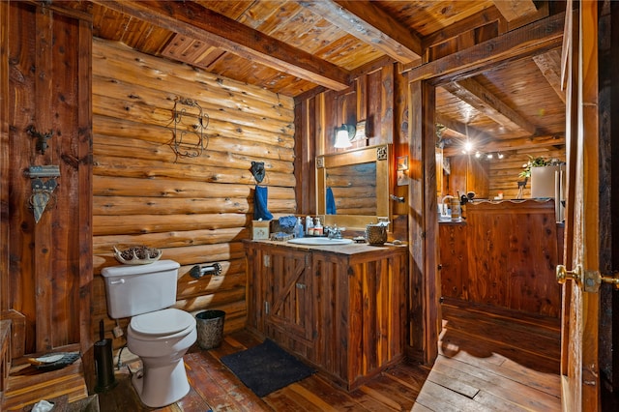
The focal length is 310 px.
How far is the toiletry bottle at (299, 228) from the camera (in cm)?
326.6
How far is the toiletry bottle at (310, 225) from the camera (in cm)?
330.5
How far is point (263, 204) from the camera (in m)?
3.32
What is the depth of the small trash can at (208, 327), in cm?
281.4
